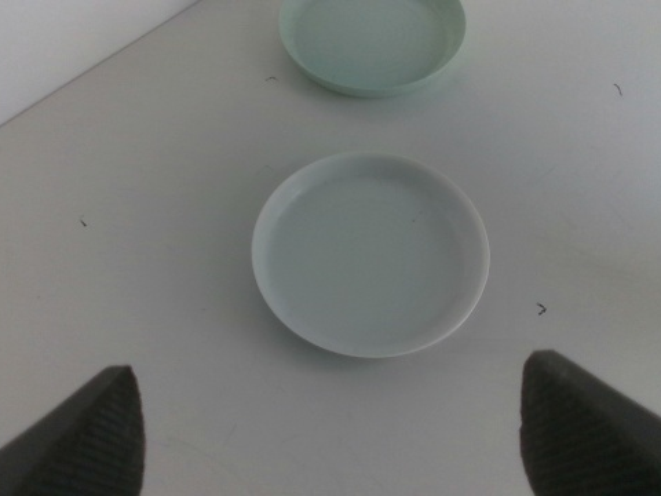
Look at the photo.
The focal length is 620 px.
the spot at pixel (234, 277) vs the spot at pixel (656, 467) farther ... spot at pixel (234, 277)
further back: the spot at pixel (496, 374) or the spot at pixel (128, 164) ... spot at pixel (128, 164)
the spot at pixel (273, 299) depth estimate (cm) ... 48.0
